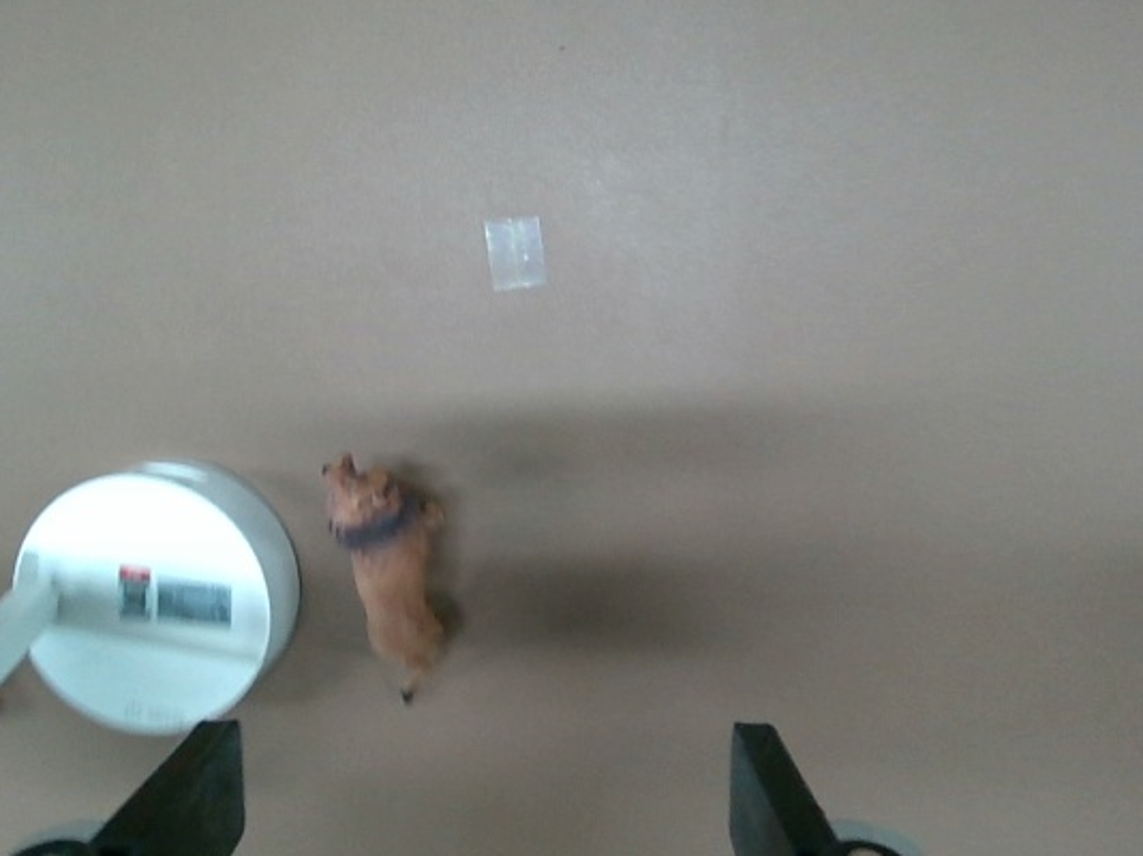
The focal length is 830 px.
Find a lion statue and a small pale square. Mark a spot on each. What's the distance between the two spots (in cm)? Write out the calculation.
Lion statue: at (388, 572), depth ≈ 33.1 cm
Small pale square: at (514, 251), depth ≈ 36.1 cm
Difference in the image plane ≈ 14.3 cm
Depth difference = 36.1 − 33.1 = 3.0 cm
Distance = √(difference in the image plane² + depth difference²) = √(14.3² + 3.0²) = 14.6 cm
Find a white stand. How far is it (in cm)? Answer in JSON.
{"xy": [157, 595], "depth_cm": 37.0}
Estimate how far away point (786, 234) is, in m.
0.352
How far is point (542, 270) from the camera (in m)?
0.361
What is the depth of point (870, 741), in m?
0.385
